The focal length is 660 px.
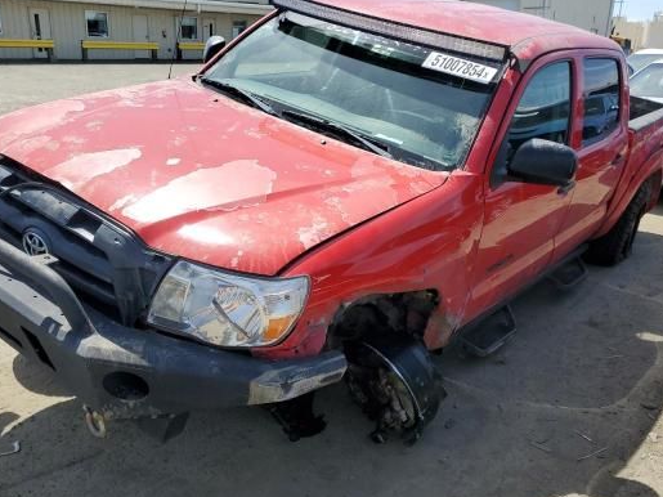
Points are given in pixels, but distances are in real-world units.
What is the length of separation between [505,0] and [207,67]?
4298 centimetres

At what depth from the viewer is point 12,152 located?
2777 mm

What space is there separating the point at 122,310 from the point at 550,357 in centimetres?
288

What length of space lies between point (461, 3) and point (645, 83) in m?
6.50

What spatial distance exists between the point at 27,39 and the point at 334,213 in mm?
30686

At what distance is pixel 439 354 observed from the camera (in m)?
3.76

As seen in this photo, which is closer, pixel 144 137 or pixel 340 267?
pixel 340 267

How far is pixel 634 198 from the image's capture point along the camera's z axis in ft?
18.3

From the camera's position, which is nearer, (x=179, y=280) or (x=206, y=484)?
(x=179, y=280)

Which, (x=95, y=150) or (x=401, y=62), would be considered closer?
(x=95, y=150)

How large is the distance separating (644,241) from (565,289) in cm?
225

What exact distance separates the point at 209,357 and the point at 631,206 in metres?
4.56

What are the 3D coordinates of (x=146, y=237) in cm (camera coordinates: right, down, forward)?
(-62, -4, 220)

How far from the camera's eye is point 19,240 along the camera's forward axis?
2.61 m

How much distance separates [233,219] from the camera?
7.45 feet

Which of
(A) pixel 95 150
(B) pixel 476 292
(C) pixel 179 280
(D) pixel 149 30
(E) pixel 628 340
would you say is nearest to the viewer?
(C) pixel 179 280

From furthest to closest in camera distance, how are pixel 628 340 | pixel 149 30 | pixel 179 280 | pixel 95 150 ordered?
pixel 149 30 > pixel 628 340 > pixel 95 150 > pixel 179 280

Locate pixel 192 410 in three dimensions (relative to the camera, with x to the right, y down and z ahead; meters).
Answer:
(-0.47, 0.55, 2.20)

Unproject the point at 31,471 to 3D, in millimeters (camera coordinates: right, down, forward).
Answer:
(-1270, 946, 2741)

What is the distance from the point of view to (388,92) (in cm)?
325

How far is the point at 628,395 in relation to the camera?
3.77 m

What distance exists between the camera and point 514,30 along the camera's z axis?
352 centimetres

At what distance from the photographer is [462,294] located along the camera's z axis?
3.06m
